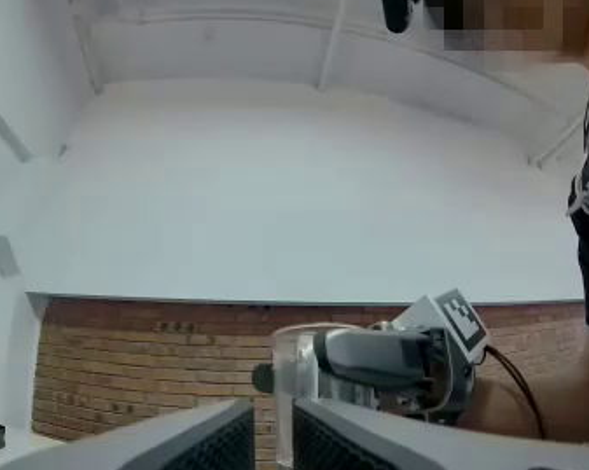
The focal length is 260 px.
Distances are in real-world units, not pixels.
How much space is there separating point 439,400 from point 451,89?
2.485 meters

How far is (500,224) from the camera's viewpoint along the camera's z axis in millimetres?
1649

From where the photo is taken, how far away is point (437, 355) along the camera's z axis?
0.558ft

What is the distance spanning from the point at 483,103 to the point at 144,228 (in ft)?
8.977

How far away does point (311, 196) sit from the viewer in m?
1.434

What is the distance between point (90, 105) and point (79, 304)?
1447mm

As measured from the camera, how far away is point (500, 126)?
2.171 m

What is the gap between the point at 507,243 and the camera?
1584 mm

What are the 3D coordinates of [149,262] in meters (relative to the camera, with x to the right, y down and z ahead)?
(-0.673, 0.116, 1.120)

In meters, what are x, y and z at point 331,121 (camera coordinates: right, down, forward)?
(0.251, -0.774, 1.765)

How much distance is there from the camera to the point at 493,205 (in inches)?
67.74

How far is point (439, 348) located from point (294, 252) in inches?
43.20

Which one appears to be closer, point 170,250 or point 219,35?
point 170,250

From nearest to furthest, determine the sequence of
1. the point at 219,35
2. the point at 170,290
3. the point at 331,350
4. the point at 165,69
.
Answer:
the point at 331,350 < the point at 170,290 < the point at 219,35 < the point at 165,69

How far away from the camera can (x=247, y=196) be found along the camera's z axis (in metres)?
1.368

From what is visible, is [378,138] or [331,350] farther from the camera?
[378,138]

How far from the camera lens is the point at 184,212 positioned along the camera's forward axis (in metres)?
1.269

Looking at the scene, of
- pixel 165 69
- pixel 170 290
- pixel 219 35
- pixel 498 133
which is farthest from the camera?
pixel 498 133

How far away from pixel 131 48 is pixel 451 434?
234.0 centimetres

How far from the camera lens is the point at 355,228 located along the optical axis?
4.556 ft

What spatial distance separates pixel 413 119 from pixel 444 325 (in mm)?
2195

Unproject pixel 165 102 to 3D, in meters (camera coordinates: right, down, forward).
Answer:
(-0.862, -0.938, 1.640)

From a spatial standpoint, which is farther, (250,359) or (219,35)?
(219,35)
